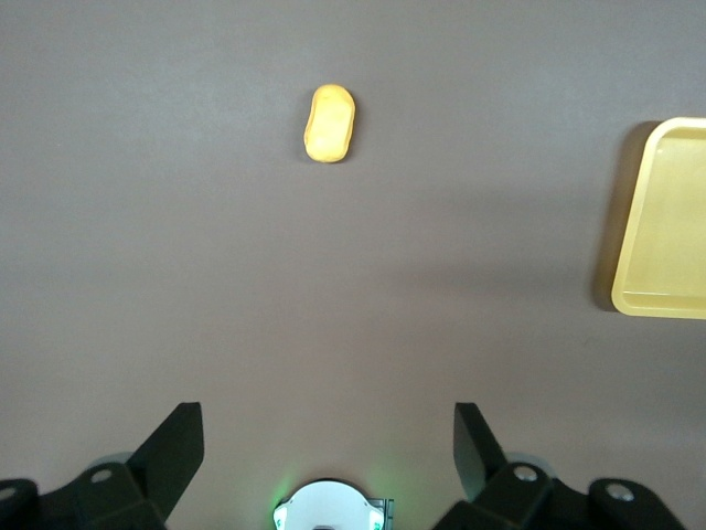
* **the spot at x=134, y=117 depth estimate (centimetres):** 57
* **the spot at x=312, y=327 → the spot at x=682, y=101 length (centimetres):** 57
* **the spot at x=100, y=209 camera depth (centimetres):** 60
